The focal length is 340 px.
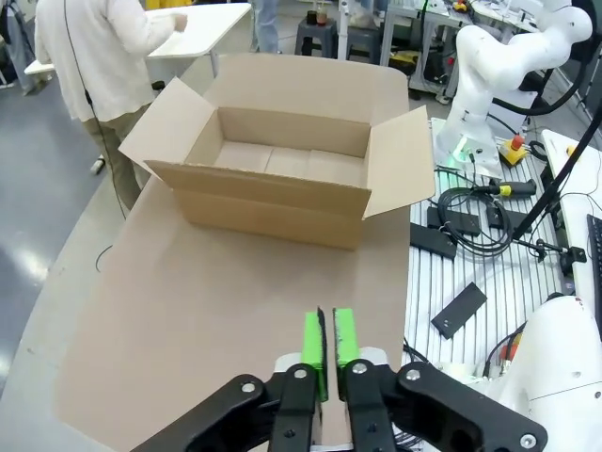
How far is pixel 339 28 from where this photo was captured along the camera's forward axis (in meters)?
2.269

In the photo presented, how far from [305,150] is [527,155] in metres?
0.807

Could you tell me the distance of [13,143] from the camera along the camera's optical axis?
7.448ft

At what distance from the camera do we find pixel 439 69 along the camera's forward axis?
7.636 ft

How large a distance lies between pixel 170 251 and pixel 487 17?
2.294m

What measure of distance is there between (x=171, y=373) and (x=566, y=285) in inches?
39.19

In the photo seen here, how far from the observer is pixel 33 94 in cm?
272.1

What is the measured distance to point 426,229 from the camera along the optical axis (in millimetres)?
831

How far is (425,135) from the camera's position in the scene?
1.868 ft

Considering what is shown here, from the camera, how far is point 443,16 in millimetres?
1743

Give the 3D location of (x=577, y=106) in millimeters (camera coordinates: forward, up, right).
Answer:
(2505, 1265, 2873)

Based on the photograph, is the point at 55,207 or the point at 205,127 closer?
the point at 205,127

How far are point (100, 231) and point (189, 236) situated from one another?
1416mm

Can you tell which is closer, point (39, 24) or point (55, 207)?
point (39, 24)

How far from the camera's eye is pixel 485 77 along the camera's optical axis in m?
0.740

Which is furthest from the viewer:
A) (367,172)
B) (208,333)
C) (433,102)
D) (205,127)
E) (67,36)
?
(433,102)

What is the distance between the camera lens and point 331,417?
471 mm

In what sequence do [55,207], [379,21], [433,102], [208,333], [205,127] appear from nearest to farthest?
[208,333] → [205,127] → [55,207] → [379,21] → [433,102]

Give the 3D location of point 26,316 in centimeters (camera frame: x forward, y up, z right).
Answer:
(142.6, -48.7, -152.0)

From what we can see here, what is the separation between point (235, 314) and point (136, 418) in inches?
10.18

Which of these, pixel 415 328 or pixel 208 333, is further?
pixel 415 328

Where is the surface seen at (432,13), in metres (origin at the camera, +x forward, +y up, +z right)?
(1.755, 1.375, 0.850)

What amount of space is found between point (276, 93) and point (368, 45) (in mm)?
1746
